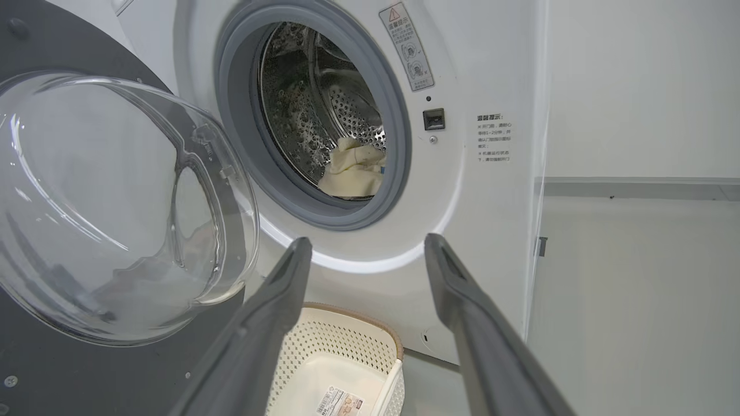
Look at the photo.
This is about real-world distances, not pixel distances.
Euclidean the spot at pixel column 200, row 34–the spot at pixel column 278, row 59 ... 0.13 m
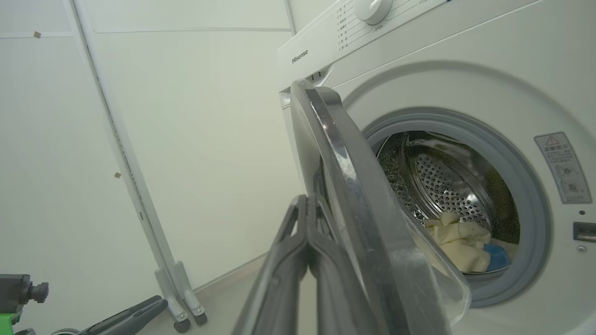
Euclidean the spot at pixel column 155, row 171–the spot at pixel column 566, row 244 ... 1.24 m
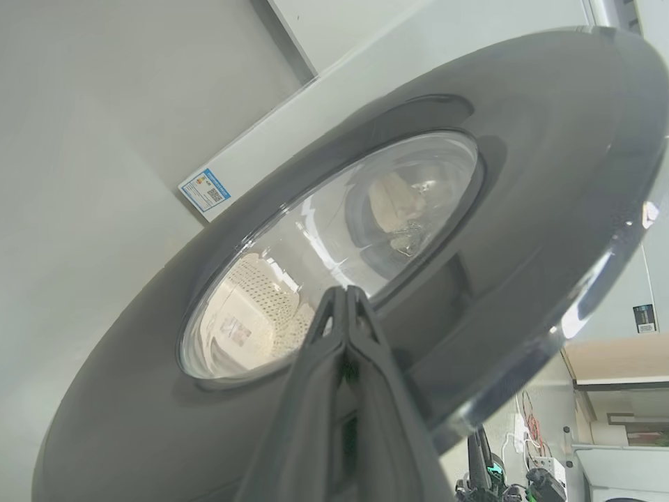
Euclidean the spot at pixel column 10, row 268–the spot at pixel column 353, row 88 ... 0.58 m
